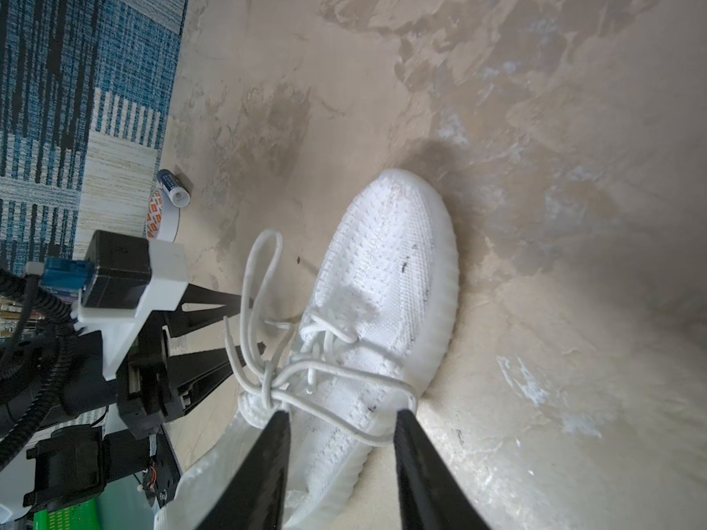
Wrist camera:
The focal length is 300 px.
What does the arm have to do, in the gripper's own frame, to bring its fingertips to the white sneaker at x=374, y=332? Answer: 0.020 m right, then 0.021 m down, then 0.071 m forward
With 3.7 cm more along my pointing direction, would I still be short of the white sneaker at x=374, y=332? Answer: Yep
